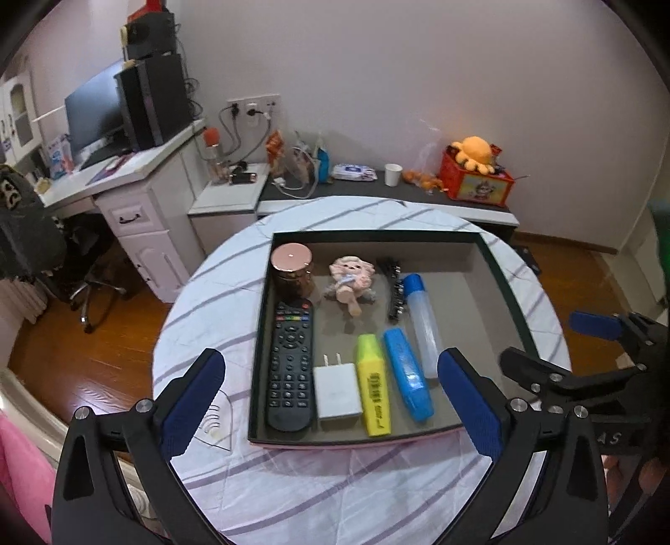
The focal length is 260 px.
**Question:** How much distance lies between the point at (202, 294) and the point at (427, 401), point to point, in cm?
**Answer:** roughly 29.4 cm

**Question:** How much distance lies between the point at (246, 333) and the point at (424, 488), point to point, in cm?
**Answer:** roughly 24.9 cm

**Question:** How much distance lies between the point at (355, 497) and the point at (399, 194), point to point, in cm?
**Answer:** roughly 106.4 cm

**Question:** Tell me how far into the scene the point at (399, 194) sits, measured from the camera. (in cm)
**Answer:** I'd say 103.6 cm.

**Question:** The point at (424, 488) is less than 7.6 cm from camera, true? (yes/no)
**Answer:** no

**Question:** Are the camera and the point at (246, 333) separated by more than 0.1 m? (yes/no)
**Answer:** yes

